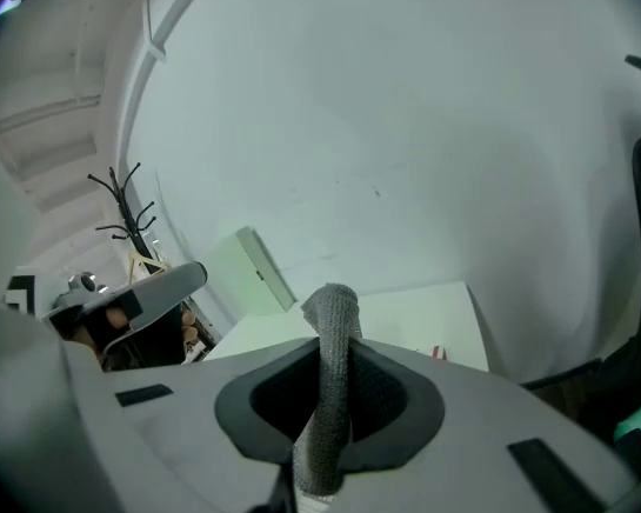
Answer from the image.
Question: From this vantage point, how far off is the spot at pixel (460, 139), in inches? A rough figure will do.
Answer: approximately 10 inches

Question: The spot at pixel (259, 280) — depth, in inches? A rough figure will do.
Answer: approximately 23 inches

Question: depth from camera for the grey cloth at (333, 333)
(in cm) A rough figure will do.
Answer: approximately 9 centimetres

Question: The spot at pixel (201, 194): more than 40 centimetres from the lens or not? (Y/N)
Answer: Y

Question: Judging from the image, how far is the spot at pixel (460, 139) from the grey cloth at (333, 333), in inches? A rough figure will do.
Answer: approximately 16 inches

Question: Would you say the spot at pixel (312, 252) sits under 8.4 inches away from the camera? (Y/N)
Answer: N

